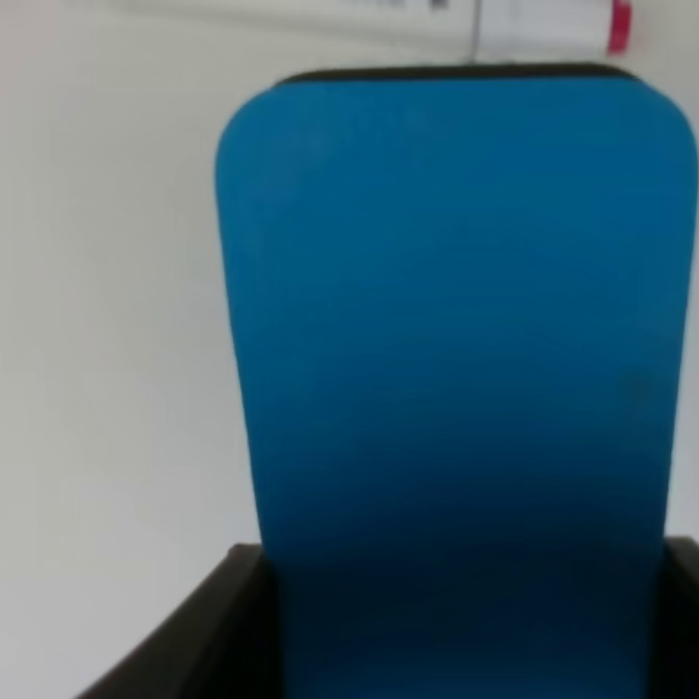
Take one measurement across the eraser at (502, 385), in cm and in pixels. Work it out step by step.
True size ≈ 5.6 cm
Edges: (241, 385), (677, 385)
Apparent size = 677 − 241 = 436 px
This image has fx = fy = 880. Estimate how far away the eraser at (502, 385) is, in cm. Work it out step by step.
Distance from the camera = focal length × true size ÷ apparent size = 880 × 5.6 ÷ 436 = 11.3 cm
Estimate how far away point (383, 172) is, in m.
0.102
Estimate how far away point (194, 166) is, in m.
0.212
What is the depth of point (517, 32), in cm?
21.1
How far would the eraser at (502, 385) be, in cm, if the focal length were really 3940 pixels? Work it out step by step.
Distance from the camera = focal length × true size ÷ apparent size = 3940 × 5.6 ÷ 436 = 50.6 cm
